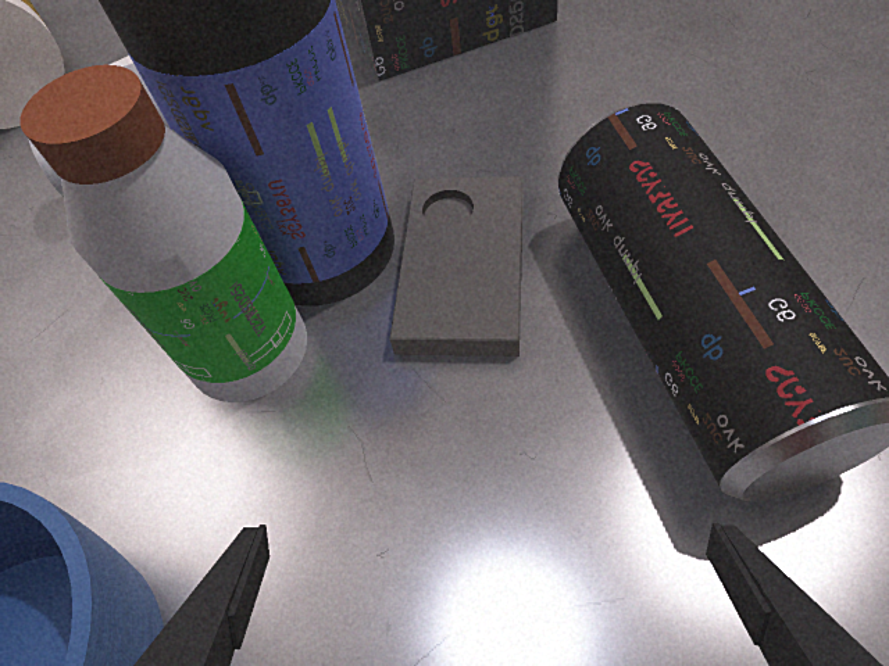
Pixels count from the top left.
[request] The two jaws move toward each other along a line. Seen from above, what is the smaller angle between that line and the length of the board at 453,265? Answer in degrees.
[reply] approx. 85 degrees
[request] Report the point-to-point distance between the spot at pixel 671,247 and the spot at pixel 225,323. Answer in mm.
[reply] approx. 140 millimeters
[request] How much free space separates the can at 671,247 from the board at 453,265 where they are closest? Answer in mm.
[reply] approx. 17 millimeters
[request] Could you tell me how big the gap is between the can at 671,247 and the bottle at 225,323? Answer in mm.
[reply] approx. 109 millimeters
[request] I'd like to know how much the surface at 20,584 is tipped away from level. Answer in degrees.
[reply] approx. 0 degrees
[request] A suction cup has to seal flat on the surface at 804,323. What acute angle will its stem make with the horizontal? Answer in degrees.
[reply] approx. 81 degrees
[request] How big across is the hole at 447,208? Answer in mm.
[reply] approx. 21 millimeters
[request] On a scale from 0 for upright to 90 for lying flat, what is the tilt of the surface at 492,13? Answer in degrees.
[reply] approx. 0 degrees
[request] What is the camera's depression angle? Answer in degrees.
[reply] approx. 56 degrees
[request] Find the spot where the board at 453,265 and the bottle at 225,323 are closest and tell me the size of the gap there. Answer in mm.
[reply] approx. 35 millimeters
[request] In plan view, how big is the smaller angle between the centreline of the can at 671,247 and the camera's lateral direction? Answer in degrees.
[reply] approx. 74 degrees
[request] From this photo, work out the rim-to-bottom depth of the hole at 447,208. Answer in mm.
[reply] approx. 5 millimeters
